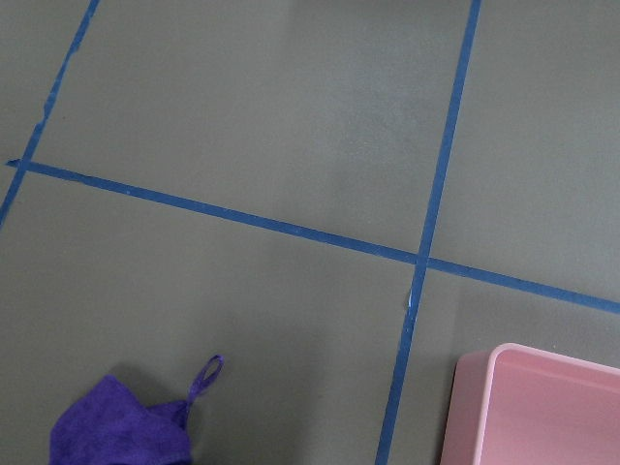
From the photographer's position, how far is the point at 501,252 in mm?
417

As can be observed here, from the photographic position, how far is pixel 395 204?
0.430 m

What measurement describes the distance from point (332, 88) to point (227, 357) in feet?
0.932

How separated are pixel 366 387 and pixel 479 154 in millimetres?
246

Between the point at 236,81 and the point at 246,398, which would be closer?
the point at 246,398

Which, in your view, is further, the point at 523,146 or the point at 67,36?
the point at 67,36

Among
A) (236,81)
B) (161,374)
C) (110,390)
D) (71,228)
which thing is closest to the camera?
(110,390)

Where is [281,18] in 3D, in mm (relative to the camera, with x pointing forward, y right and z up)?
(481, -32, 228)

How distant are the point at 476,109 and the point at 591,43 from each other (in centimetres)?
14.7

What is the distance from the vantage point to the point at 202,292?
1.364 feet

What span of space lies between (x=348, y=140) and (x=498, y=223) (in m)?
0.164

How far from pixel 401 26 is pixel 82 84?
34.1 centimetres

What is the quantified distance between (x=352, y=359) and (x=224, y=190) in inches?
7.89

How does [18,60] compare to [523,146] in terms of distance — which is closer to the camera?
[523,146]

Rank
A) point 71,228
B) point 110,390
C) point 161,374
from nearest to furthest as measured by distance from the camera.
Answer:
point 110,390 → point 161,374 → point 71,228

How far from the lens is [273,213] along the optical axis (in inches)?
16.98

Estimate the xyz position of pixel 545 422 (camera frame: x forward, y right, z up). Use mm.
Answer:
(378, 198, -162)

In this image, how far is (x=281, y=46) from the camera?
474 millimetres

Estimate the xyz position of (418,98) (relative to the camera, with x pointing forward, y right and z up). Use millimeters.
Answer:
(456, 110, 135)

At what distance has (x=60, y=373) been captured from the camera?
1.320 ft

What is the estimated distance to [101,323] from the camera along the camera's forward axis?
412mm

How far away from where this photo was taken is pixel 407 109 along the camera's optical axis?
453 mm

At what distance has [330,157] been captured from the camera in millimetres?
443
